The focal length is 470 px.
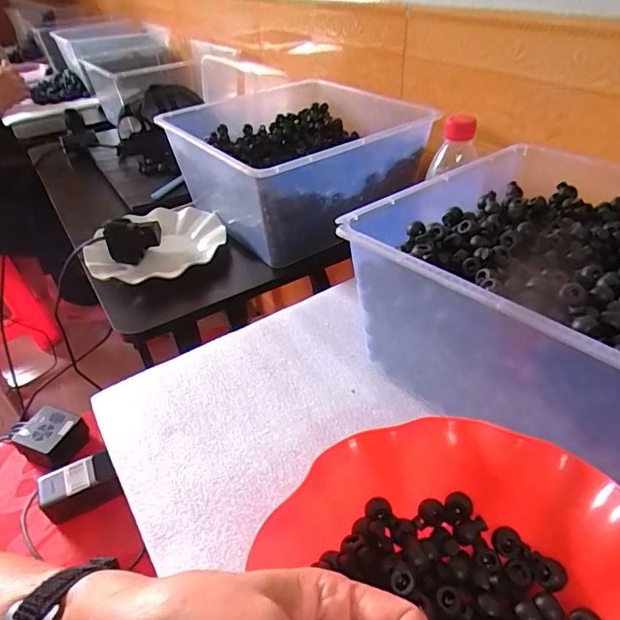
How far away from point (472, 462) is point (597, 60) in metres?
0.43

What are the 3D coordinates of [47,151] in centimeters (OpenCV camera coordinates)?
(-51.7, -31.3, 92.2)

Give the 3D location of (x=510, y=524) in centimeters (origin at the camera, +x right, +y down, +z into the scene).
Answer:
(12.9, 13.8, 30.0)

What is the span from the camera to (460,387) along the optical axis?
14.17 inches

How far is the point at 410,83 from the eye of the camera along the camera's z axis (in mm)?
700

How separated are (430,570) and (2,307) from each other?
1519mm

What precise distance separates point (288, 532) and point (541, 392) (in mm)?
182

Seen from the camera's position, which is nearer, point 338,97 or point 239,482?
point 239,482

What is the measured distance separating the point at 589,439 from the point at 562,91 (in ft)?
1.34

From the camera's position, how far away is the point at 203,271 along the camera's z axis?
590mm

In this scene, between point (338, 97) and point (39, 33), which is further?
point (39, 33)

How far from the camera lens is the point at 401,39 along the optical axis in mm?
695

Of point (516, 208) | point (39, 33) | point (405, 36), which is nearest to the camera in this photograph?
point (516, 208)

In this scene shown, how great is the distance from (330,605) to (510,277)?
27.6cm

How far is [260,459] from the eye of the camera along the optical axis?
0.38 m

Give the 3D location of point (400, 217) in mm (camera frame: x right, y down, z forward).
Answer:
(80, -82, 413)

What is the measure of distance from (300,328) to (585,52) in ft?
1.35

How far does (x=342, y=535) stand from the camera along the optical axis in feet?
0.95

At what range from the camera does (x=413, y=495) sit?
0.31 m

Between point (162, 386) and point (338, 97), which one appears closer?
point (162, 386)

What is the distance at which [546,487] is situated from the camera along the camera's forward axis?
292mm

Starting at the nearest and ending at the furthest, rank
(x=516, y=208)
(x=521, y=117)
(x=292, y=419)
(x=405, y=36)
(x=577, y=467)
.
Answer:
(x=577, y=467) < (x=292, y=419) < (x=516, y=208) < (x=521, y=117) < (x=405, y=36)

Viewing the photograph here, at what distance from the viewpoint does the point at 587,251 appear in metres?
0.41
